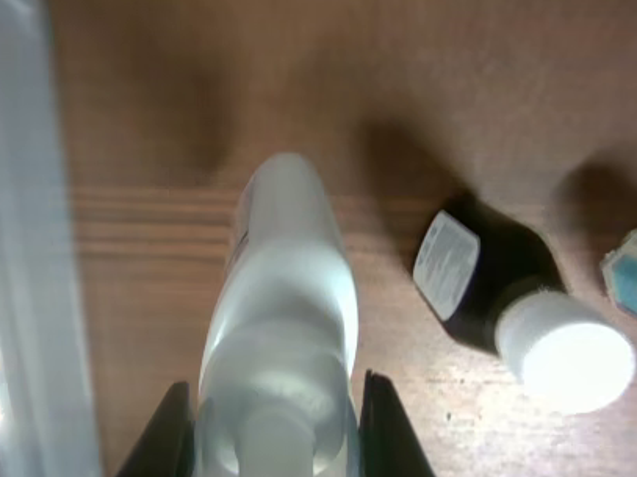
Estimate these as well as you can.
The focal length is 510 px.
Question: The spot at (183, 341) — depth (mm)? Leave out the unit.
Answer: 263

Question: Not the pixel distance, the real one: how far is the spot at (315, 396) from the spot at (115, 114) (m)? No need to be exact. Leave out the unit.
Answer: 0.19

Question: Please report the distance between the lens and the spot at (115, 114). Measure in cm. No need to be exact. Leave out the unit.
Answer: 23

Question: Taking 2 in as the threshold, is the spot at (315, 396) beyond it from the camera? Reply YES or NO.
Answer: YES

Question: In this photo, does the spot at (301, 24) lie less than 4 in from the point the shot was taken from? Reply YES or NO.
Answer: NO

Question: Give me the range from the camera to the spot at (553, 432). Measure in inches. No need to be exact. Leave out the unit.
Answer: 12

